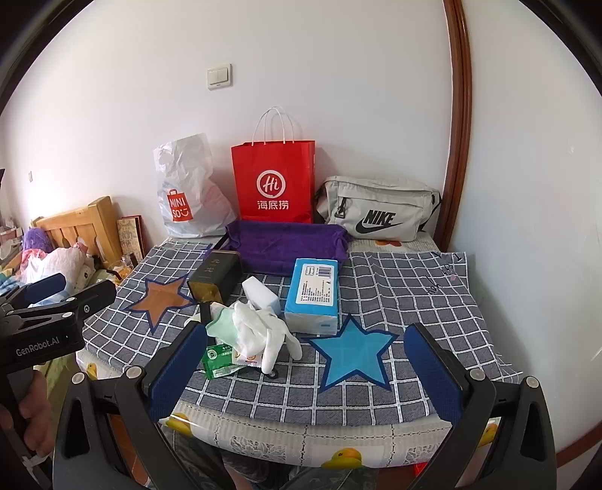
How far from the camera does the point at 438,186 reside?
0.723 metres

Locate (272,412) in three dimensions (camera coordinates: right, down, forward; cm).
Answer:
(-4.7, 22.0, 27.3)

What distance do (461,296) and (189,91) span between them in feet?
3.400

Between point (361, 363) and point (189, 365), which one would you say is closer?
point (189, 365)

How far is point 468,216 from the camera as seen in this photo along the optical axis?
0.626 metres

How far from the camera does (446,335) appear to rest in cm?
37.3

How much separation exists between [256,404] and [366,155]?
737mm

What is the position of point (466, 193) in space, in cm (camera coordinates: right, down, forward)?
(54.5, -21.6, 63.0)

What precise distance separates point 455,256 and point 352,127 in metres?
0.511

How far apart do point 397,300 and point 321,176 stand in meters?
0.483

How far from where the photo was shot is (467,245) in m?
0.635

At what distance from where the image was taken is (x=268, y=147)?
23.13 inches

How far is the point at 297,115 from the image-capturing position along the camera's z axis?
2.096 ft

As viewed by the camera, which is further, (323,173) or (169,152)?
(323,173)

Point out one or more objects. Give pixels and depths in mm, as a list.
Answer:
- green packet (216, 357): 327 mm
- dark tin (216, 277): 438 mm
- folded purple towel (286, 241): 671 mm
- white sponge block (262, 294): 417 mm
- blue tissue pack (314, 294): 407 mm

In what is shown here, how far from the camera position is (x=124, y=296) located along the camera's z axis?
1.461ft

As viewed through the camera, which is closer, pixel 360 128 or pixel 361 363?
pixel 361 363

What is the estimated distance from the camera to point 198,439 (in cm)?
23.2
